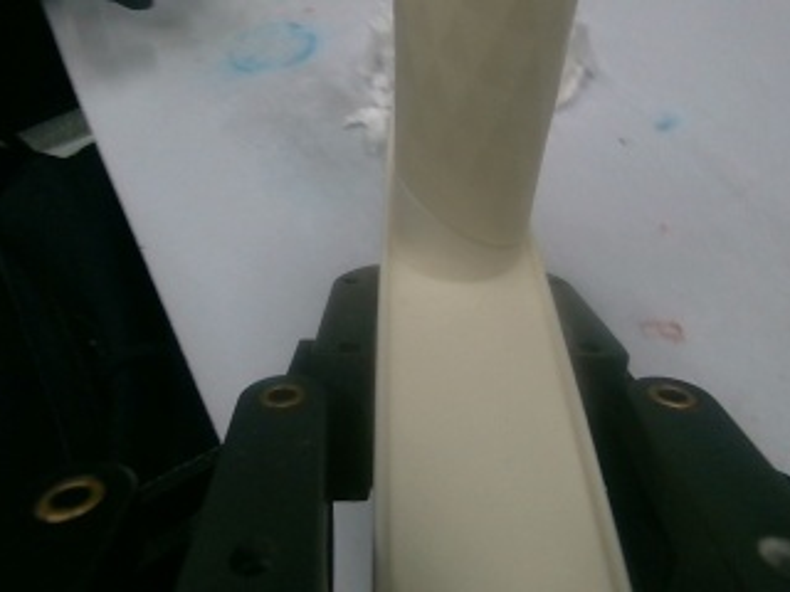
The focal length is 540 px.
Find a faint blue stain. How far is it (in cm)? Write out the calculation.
Location: (275, 45)
Edge pixels: (231, 53), (316, 38)
Size in pixels = sqrt((316 - 231)^2 + (53 - 38)^2) = 86 px
Actual size ≈ 4.8 cm
Depth = focal length * actual size / size in pixels = 540 * 4.8 / 86 = 30.1 cm
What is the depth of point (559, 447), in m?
0.071
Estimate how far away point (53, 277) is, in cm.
28.8
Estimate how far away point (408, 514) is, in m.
0.066
